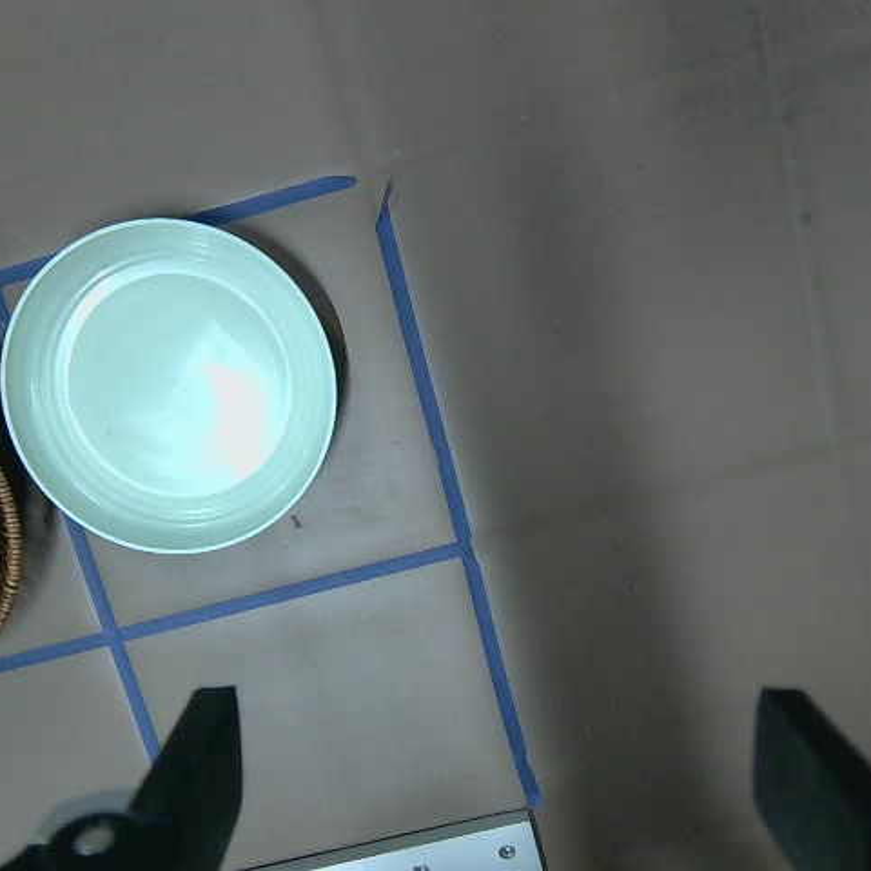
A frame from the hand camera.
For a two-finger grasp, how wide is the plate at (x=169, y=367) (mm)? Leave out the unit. 194
